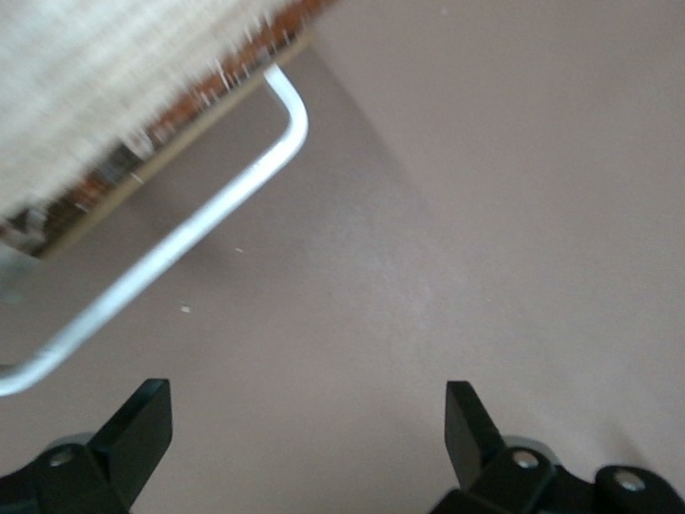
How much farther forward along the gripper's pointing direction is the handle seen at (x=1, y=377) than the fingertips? ~32 millimetres.
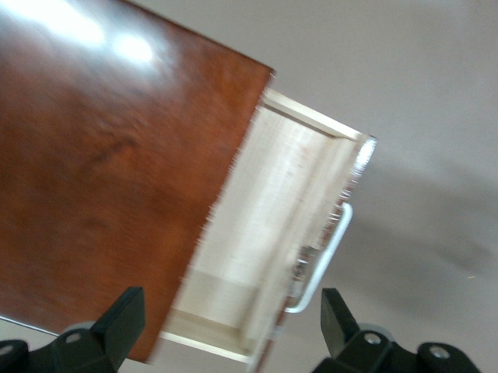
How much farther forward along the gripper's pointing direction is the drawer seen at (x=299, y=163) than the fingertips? ~238 millimetres.
